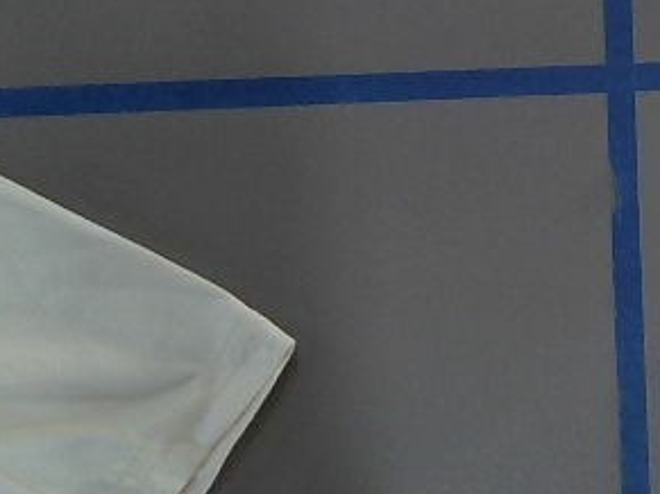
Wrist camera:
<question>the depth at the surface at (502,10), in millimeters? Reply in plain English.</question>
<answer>The range from the camera to the surface at (502,10) is 348 millimeters.</answer>
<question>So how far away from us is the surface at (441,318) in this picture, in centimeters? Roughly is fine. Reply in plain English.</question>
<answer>The depth of the surface at (441,318) is 36 centimeters.</answer>
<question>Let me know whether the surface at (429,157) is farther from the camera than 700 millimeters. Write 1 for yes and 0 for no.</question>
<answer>0</answer>
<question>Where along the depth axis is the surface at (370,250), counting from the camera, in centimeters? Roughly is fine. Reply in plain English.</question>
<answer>Measured from the camera, the surface at (370,250) is 36 centimeters away.</answer>
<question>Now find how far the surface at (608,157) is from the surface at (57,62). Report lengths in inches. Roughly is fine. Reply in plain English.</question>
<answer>The Euclidean distance from the surface at (57,62) to the surface at (608,157) measures 7 inches.</answer>
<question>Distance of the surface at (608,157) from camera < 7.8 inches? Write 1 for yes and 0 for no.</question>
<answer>0</answer>
